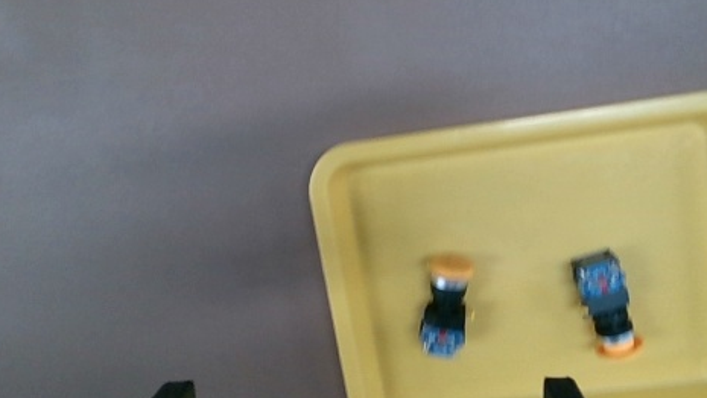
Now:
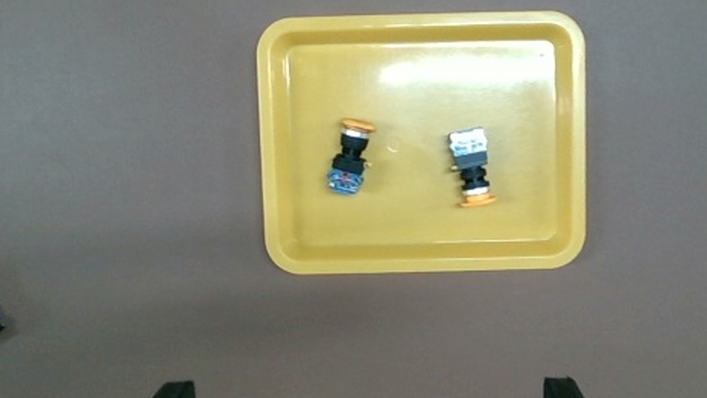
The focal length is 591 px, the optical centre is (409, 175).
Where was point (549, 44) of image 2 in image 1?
[701, 130]
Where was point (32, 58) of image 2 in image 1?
[42, 217]
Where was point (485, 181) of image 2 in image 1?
[628, 324]
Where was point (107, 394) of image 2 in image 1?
out of view
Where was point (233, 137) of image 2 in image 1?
[295, 288]
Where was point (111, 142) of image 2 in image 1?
[151, 306]
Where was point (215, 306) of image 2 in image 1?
out of view
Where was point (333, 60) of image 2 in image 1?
[409, 181]
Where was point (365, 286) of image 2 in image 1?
out of view
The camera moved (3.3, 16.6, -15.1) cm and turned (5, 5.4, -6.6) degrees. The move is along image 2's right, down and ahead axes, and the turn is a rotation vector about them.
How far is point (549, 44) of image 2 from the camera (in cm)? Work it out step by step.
Same point in image 1: (701, 130)
Lens distortion: small
With the camera's turn undone = (701, 130) rotated by (-5, -5.4, 6.6) degrees = (635, 212)
Shift in y = 212 − 44 = 168 px
Pixels from centre = 212 − 175 = 37 px
Depth = (focal length × move down − pixels from centre × move ahead) / shift = (591 × 16.6 − 37 × (-15.1)) / 168 = (9810.6 − (-558.7)) / 168 = 10369.3 / 168 = 61.7 cm
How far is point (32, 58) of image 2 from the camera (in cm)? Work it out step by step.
Same point in image 1: (42, 217)
Lens distortion: small
With the camera's turn undone = (42, 217) rotated by (-5, -5.4, 6.6) degrees = (-49, 225)
Shift in y = 225 − 58 = 167 px
Pixels from centre = 225 − 175 = 50 px
Depth = (focal length × move down − pixels from centre × move ahead) / shift = (591 × 16.6 − 50 × (-15.1)) / 167 = (9810.6 − (-755)) / 167 = 10565.6 / 167 = 63.3 cm
